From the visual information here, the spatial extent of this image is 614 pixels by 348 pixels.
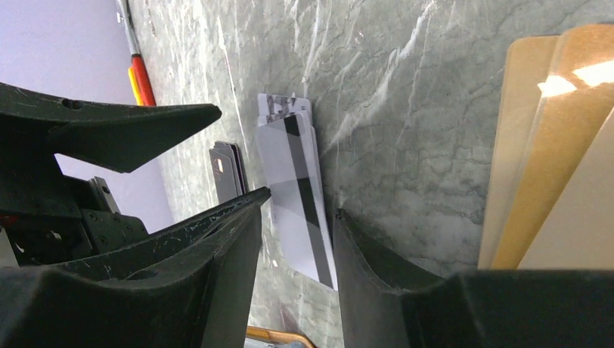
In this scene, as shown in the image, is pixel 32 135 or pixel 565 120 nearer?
pixel 565 120

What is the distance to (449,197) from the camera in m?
0.100

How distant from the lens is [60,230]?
0.514 ft

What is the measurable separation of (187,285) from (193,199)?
0.406 m

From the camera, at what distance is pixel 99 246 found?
0.162 m

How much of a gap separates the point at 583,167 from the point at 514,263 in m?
0.030

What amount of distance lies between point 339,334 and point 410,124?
0.132 metres

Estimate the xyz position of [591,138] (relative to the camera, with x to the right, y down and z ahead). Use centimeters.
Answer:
(5.6, -0.7, 6.4)

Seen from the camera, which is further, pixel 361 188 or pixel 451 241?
pixel 361 188

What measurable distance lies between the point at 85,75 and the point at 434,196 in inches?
28.33

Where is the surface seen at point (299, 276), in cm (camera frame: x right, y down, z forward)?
(-0.5, 6.5, 20.9)

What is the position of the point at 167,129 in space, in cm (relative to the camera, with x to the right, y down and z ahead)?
(-8.6, -2.7, 20.1)

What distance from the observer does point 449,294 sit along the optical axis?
3.4cm

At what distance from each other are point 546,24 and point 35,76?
75.7 cm

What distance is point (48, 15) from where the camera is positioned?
1.933 feet

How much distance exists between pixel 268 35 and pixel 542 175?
0.461 feet

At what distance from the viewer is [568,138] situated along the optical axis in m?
0.067

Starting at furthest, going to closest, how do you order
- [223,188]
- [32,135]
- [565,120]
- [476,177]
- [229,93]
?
[223,188]
[229,93]
[32,135]
[476,177]
[565,120]

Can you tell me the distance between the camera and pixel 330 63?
13.3 cm

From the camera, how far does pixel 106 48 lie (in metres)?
0.635

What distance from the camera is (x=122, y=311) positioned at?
1.76 inches

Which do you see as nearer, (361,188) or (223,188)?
(361,188)

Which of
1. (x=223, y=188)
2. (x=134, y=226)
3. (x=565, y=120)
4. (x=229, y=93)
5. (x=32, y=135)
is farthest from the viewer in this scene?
(x=223, y=188)
